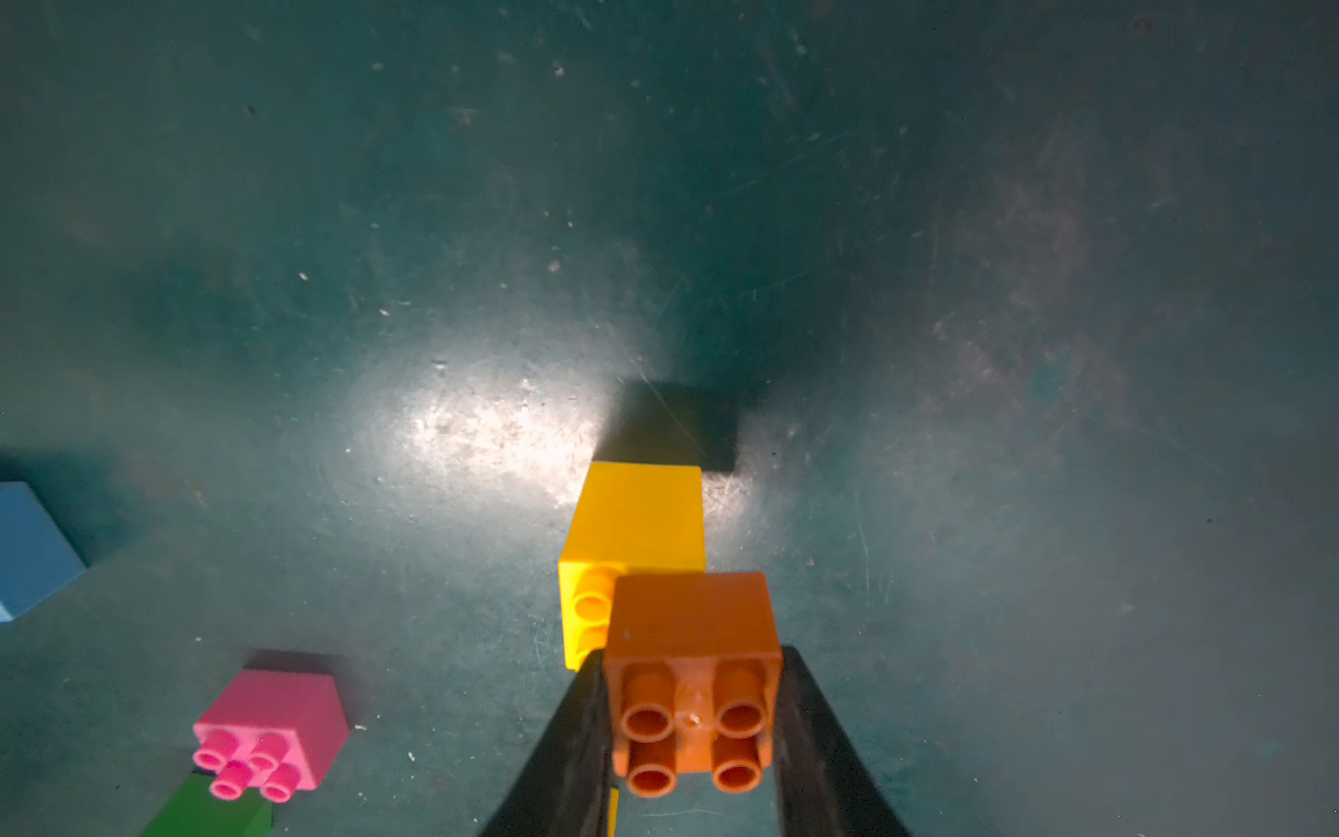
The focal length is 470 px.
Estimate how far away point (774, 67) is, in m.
0.098
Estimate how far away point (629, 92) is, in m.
0.100
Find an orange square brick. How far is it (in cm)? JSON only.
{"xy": [694, 646], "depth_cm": 8.1}
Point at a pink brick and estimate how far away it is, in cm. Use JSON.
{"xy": [272, 734], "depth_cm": 15.5}
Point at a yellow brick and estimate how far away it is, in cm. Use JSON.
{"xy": [639, 507], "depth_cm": 11.4}
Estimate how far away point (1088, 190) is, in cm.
10.7
